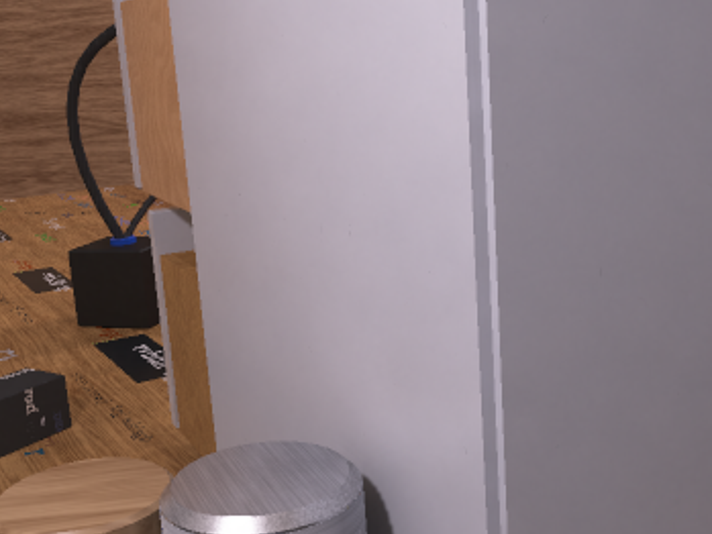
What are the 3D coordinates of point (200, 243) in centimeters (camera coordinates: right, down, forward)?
(-7.7, -1.2, 50.8)

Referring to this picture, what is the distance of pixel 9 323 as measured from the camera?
1.05 meters

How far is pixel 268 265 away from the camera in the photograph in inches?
16.45

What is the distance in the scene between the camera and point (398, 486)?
0.33 metres

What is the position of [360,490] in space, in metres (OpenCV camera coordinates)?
(0.001, 0.072, 0.326)

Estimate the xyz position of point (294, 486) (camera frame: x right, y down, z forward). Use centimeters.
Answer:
(-1.9, 7.0, 32.3)

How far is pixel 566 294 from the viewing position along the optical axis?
0.27m

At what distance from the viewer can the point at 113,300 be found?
0.99 m

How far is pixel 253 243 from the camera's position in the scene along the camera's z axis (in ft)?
1.41

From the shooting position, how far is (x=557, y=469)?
283 millimetres

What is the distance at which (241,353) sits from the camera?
473 mm

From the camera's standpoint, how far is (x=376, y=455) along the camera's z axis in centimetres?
34.4
